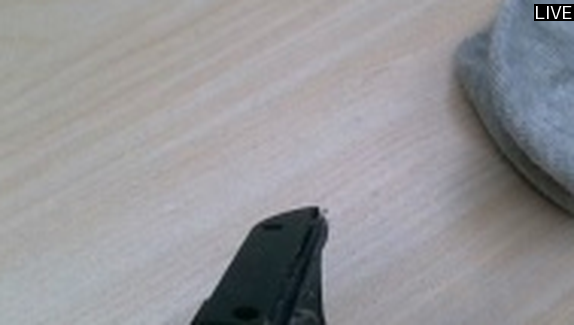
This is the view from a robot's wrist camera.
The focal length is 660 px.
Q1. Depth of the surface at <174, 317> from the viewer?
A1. It's roughly 13.5 centimeters from the lens.

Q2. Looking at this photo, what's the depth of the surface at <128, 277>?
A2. Depth: 14.1 centimeters.

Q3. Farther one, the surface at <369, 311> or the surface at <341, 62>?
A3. The more distant is the surface at <341, 62>.

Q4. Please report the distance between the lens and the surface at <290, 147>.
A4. I'd say 15.8 centimeters.

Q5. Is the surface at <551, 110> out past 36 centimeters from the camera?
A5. no

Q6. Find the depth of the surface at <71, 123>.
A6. Somewhere near 16.6 centimeters.

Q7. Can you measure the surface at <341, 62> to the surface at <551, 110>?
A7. Roughly 5.5 centimeters.

